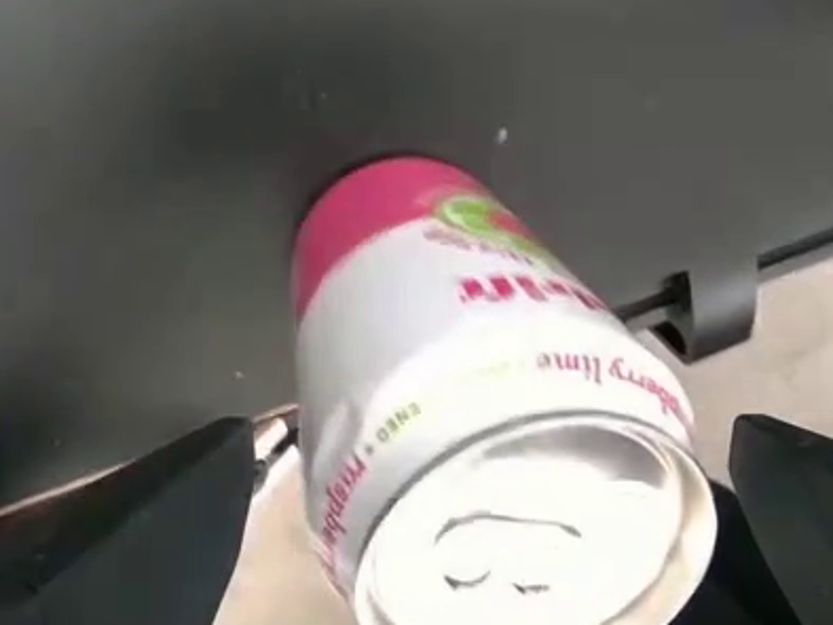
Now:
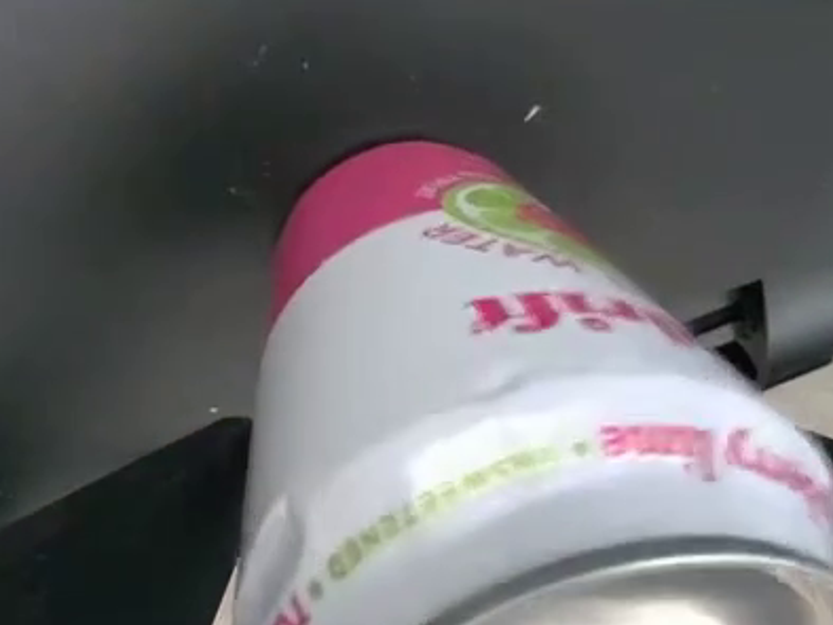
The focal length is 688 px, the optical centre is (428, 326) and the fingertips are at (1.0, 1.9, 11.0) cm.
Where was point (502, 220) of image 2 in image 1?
[478, 225]
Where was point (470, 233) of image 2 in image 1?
[456, 235]
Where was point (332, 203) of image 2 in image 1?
[345, 210]
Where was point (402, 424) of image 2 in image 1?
[421, 350]
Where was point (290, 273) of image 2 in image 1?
[315, 265]
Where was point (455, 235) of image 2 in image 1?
[446, 237]
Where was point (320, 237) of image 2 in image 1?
[337, 237]
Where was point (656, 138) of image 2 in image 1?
[601, 154]
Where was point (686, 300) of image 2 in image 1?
[625, 287]
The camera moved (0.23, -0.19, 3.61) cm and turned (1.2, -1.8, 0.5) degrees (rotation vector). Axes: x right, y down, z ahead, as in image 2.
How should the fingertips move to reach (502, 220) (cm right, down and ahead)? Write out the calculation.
Same point in image 1: (478, 225)
Lens distortion: small
With the camera's turn undone = (478, 225) rotated by (-1.2, 1.8, -0.5) degrees = (499, 239)
Shift in y = 239 - 220 = 19 px
Pixels from centre = 239 - 326 = -87 px
Depth = (focal length * move down - pixels from centre * move ahead) / shift = (688 * (-0.19) - (-87) * 3.61) / 19 = (-130.72 - (-314.07)) / 19 = 183.35 / 19 = 9.7 cm
Right of the camera = (x - centre x) * depth / focal length = (502 - 428) * 9.7 / 688 = 1.0 cm
Down from the camera = (y - centre y) * depth / focal length = (220 - 326) * 9.7 / 688 = -1.5 cm
From the fingertips = (right, down, depth) - fingertips = (1.0, -1.5, 9.7) - (1.0, 1.9, 11.0) = (0.0, -3.4, -1.3) cm
If I closed now, would that point be between the fingertips? no
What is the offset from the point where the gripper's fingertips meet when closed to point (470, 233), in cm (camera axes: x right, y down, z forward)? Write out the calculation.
Same point in image 1: (456, 235)
Lens distortion: small
With the camera's turn undone = (456, 235) rotated by (-1.2, 1.8, -0.5) degrees = (477, 249)
Shift in y = 249 - 233 = 16 px
Pixels from centre = 249 - 326 = -77 px
Depth = (focal length * move down - pixels from centre * move ahead) / shift = (688 * (-0.19) - (-77) * 3.61) / 16 = (-130.72 - (-277.97)) / 16 = 147.25 / 16 = 9.2 cm
Right of the camera = (x - centre x) * depth / focal length = (470 - 428) * 9.2 / 688 = 0.6 cm
Down from the camera = (y - centre y) * depth / focal length = (233 - 326) * 9.2 / 688 = -1.2 cm
From the fingertips = (right, down, depth) - fingertips = (0.6, -1.2, 9.2) - (1.0, 1.9, 11.0) = (-0.4, -3.1, -1.8) cm
If I closed now, would that point be between the fingertips? no
